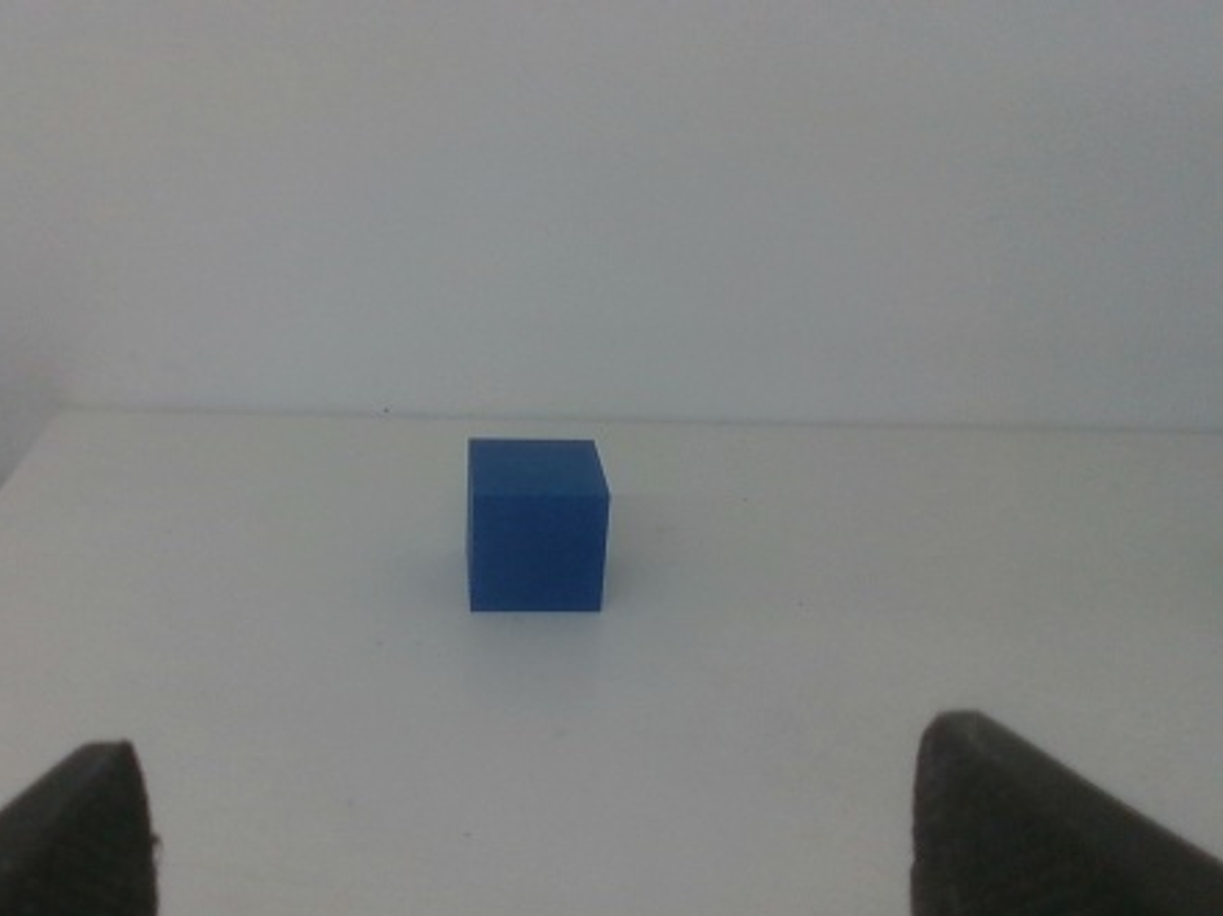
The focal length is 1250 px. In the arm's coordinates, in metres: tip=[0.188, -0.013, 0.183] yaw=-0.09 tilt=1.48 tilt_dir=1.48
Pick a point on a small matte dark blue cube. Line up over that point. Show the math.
Small matte dark blue cube: at (538, 485)
Where the gripper would land: below the image
Offset right in the image ≈ 0.015 m
Offset up in the image ≈ 0.335 m
Image right, in the arm's axes = (cos(yaw), sin(yaw)) = (cos(-0.09), sin(-0.09)) = (0.996, -0.090)
Image up, in the arm's axes = (-sin(yaw), cos(yaw)) = (0.090, 0.996)
Move = offset right × image right + offset up × image up = 0.015 × (0.996, -0.090) + 0.335 × (0.090, 0.996) = (0.045, 0.332) m
New position = tip + move = (0.188, -0.013) + (0.045, 0.332) = (0.233, 0.319) m
Length of the move = √(0.045² + 0.332²) = 0.335 m
Lined up already (within 0.02 m)? 0.335 ≥ 0.02, so no
